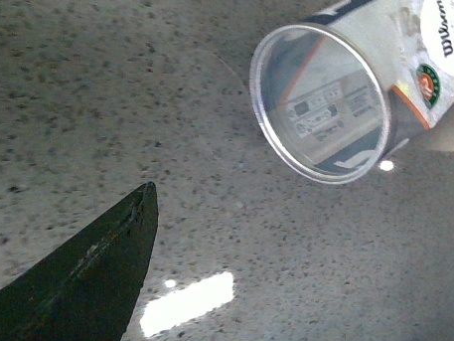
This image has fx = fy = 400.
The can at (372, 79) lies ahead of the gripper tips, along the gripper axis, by 7.2 cm.
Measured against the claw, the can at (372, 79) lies right.
